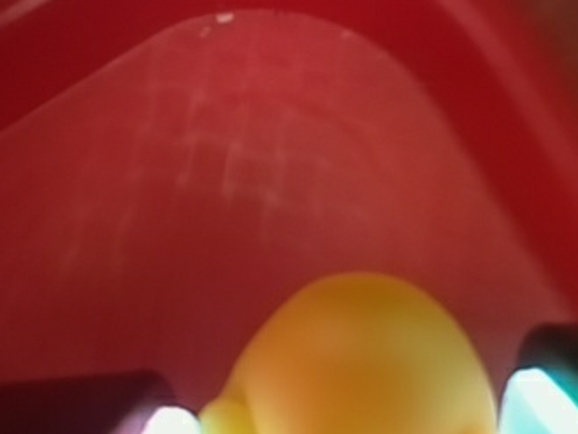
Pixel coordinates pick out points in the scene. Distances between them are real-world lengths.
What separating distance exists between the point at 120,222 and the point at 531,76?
7.6cm

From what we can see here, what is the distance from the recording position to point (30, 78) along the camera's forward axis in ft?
0.32

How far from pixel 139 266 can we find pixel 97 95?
3.1cm

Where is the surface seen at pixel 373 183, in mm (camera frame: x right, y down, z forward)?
(16, -6, 111)

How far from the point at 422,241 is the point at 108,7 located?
0.07 metres

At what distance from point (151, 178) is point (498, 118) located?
0.208 ft

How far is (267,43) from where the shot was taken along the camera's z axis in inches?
4.20

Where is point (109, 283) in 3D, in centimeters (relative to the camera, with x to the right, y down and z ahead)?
(-3.1, 1.2, 10.6)

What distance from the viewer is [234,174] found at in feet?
0.35

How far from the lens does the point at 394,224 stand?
0.365ft

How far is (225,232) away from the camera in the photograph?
10.8 cm

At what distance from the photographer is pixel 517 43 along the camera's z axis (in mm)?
95

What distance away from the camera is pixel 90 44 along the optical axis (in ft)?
0.32

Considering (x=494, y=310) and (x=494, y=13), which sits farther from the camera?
(x=494, y=310)

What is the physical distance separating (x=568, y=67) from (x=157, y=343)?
8.7 centimetres

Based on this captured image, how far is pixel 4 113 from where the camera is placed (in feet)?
0.33

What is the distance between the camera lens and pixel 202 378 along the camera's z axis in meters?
0.11

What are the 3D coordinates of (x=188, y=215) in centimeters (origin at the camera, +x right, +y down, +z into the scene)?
(-1.8, 0.0, 10.7)

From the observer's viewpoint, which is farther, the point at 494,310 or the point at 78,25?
the point at 494,310

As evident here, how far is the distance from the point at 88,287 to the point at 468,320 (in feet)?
0.23
